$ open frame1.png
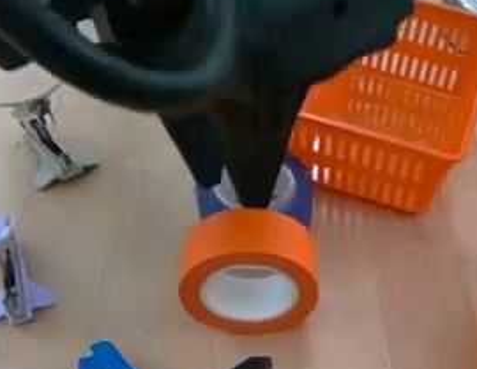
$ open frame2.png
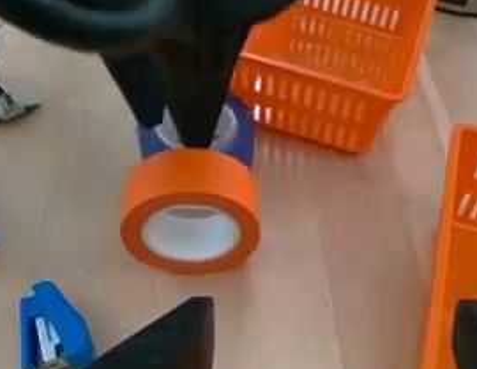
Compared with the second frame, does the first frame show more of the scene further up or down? up
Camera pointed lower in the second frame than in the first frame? yes
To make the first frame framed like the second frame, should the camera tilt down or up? down
